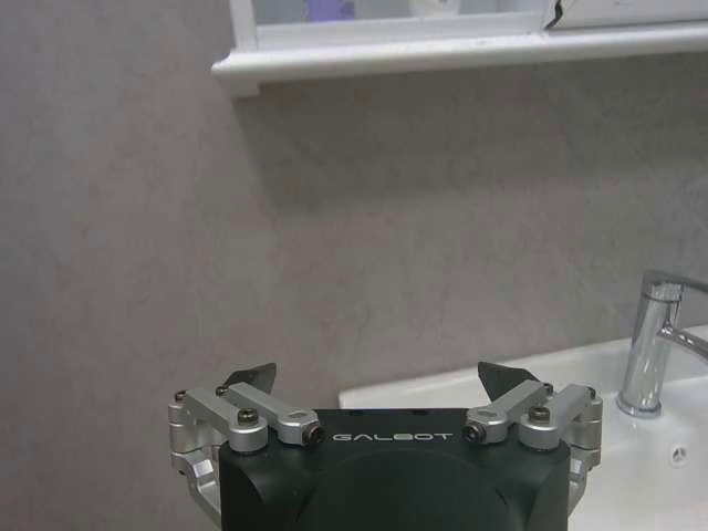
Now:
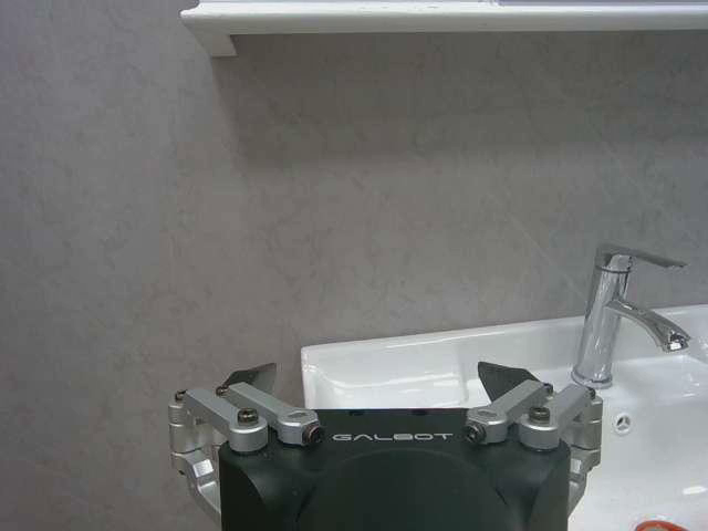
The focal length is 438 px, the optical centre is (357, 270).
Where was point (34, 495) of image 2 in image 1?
out of view
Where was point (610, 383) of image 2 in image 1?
[659, 411]
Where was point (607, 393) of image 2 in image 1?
[658, 423]
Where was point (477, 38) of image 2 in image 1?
[511, 63]
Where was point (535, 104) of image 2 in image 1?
[573, 128]
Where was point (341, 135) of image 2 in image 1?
[372, 172]
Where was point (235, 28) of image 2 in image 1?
[264, 75]
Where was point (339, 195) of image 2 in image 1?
[372, 234]
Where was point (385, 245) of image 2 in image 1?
[421, 282]
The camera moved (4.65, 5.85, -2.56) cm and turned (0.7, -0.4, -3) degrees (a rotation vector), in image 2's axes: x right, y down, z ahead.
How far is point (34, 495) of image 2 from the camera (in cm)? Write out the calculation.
Same point in image 1: out of view, so can't triangulate
Depth: about 60.7 cm
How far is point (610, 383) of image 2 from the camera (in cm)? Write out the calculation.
Same point in image 1: (659, 411)
Lens distortion: small
With the camera's turn undone = (659, 411) rotated by (-0.7, 0.4, 3) degrees = (657, 433)
Disparity in y = 433 - 383 = 50 px
Pixels from centre = 433 - 270 = 163 px
Depth = (focal length * move down - pixels from centre * move ahead) / disparity = (438 * 5.85 - 163 * (-2.56)) / 50 = (2562.3 - (-417.28)) / 50 = 2979.58 / 50 = 59.6 cm
